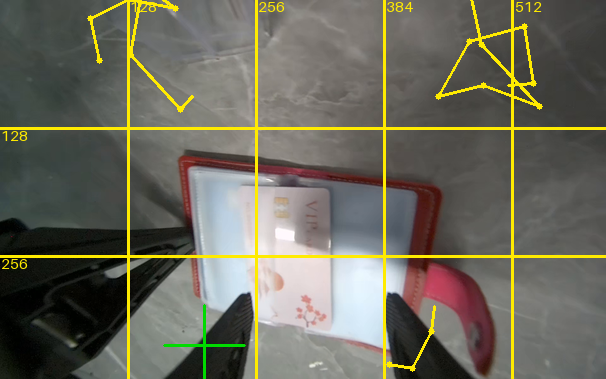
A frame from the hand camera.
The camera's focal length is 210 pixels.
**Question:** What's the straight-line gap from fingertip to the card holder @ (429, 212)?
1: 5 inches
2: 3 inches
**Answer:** 2

